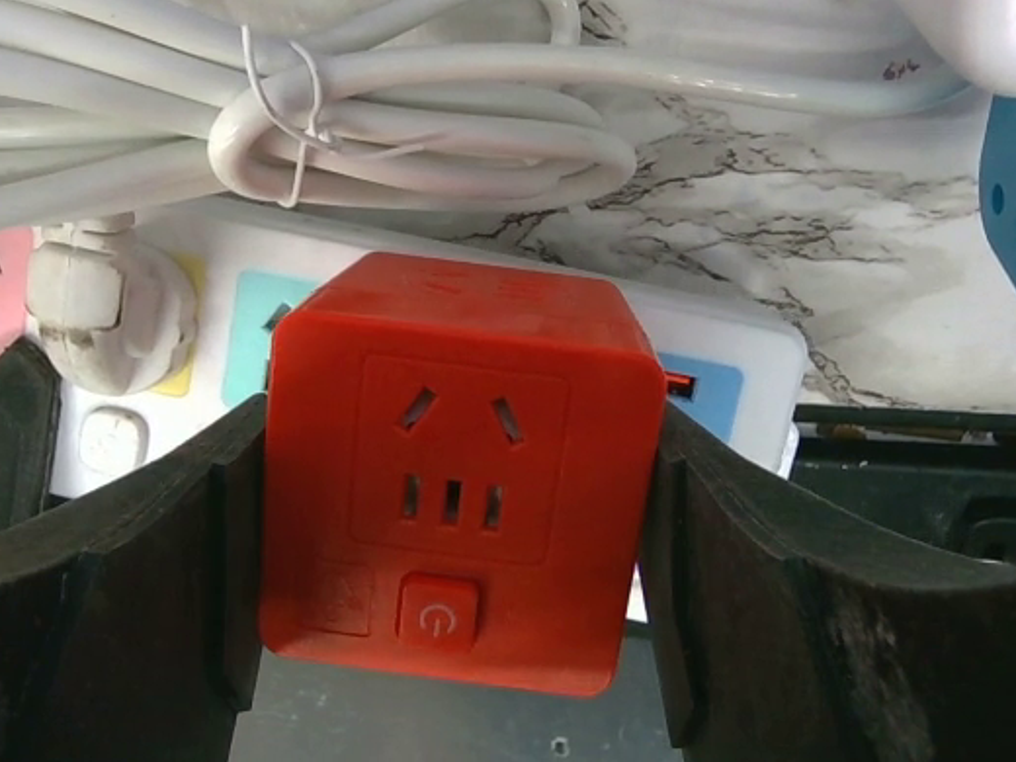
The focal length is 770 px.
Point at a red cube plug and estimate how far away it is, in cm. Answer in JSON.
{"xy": [467, 411], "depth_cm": 10.9}
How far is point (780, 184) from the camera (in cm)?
19.5
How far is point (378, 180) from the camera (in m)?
0.148
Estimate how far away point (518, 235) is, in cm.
22.2
